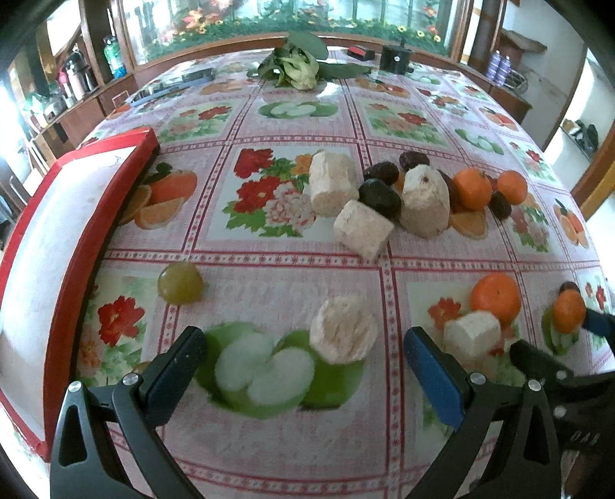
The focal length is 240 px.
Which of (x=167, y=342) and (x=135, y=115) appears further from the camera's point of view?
(x=135, y=115)

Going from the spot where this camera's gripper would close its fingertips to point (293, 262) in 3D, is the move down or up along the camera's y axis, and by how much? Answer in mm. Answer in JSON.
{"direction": "up", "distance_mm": 33}

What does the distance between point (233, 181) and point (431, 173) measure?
136 millimetres

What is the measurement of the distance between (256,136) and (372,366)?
20.0 centimetres

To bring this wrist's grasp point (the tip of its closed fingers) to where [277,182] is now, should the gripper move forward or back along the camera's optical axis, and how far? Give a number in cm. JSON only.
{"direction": "forward", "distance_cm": 3.1}

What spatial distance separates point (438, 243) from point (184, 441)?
0.189 meters

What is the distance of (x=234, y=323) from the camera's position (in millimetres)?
114

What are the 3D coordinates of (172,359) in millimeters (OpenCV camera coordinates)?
(-53, 40, 78)

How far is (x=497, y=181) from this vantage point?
162 mm

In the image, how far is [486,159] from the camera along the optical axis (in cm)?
19.6

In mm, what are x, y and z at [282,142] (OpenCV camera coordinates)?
(-20, -100, 185)

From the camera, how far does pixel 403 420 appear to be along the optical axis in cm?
8.8

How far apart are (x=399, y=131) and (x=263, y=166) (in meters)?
0.145

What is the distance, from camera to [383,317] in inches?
4.56

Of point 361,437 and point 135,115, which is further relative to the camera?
point 135,115

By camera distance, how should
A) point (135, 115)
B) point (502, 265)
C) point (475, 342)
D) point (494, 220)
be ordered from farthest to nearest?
point (135, 115) > point (494, 220) > point (502, 265) > point (475, 342)

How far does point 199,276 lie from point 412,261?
0.395 feet

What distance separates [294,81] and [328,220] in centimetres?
23.5

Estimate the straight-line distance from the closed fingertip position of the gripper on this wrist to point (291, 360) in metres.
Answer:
0.029

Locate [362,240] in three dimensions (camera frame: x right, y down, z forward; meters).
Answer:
(0.029, -0.010, 0.117)

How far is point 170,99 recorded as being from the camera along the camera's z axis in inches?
10.53

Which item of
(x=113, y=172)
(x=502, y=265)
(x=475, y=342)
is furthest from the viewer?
(x=113, y=172)

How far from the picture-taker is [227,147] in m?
0.185

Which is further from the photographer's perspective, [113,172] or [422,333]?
[113,172]

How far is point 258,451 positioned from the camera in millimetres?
81

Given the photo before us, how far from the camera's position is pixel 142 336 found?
0.349ft

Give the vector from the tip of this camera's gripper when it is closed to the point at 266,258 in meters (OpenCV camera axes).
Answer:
(-0.021, -0.035, 0.001)
